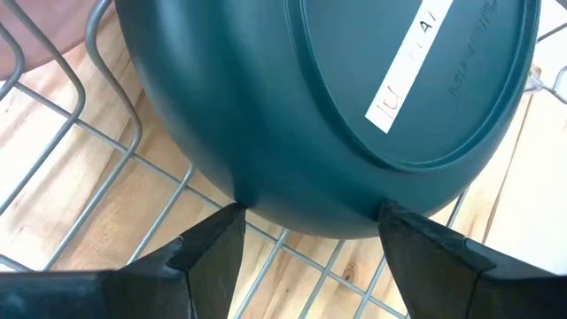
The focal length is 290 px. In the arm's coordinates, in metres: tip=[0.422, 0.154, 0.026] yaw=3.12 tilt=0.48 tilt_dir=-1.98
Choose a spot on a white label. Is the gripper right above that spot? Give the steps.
White label: pixel (404, 69)
Where the gripper would land: (312, 212)
Error right in the image ≈ 0.034 m
Error up in the image ≈ 0.054 m
Image right, in the arm's axes = (cos(yaw), sin(yaw)) = (cos(3.12), sin(3.12)) = (-1.000, 0.022)
Image up, in the arm's axes = (-sin(yaw), cos(yaw)) = (-0.022, -1.000)
Move = error right × image right + error up × image up = 0.034 × (-1.000, 0.022) + 0.054 × (-0.022, -1.000) = (-0.035, -0.053) m
Goal = tip + move = (0.422, 0.154) + (-0.035, -0.053) = (0.387, 0.101) m
Distance to move = √((-0.035)² + (-0.053)²) = 0.064 m
Lined up (within 0.02 m)? 0.064 ≥ 0.02, so no
